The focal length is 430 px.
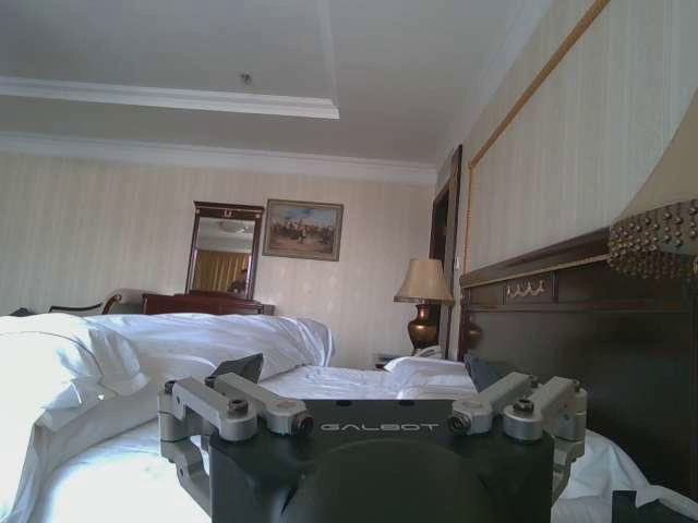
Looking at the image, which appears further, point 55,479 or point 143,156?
point 143,156

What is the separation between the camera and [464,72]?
2772 mm

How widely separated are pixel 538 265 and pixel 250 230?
335.8cm

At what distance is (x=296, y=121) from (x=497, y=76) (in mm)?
1817

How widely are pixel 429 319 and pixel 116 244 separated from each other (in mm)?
3397

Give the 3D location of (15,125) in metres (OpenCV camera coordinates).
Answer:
(-3.395, -1.428, 4.385)

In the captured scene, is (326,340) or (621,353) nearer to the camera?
(621,353)

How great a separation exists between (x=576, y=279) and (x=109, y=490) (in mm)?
1286

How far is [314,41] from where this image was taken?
2773 mm

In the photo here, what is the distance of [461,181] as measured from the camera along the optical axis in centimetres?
319.1

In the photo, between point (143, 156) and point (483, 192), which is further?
point (143, 156)

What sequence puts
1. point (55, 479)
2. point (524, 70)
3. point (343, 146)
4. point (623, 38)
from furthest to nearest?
1. point (343, 146)
2. point (524, 70)
3. point (623, 38)
4. point (55, 479)

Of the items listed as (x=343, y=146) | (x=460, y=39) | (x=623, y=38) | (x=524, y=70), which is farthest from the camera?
(x=343, y=146)

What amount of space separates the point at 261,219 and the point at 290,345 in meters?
2.534

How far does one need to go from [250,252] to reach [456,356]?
251.3 centimetres

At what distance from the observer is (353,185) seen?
4.482m

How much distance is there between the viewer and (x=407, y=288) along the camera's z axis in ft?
10.005

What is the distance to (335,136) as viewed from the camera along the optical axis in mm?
3967

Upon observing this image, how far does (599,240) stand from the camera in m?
1.156

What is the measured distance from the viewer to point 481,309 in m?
2.211

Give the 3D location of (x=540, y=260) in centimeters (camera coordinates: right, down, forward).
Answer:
(70.2, -1.0, 152.1)

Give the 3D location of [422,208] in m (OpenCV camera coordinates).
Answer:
(0.814, -0.572, 4.432)

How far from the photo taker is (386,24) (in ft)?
7.786
